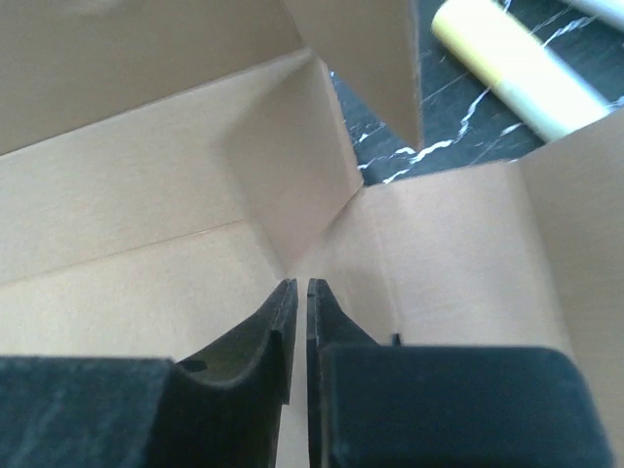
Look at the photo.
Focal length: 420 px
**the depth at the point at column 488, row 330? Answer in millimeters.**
169 mm.

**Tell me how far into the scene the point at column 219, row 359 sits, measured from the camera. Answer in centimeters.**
7.7 cm.

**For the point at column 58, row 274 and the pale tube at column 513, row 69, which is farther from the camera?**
The point at column 58, row 274.

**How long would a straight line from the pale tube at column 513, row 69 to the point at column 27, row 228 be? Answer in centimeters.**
23.3 cm.

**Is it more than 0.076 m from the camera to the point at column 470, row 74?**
Yes.

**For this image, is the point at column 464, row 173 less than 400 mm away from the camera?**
Yes.

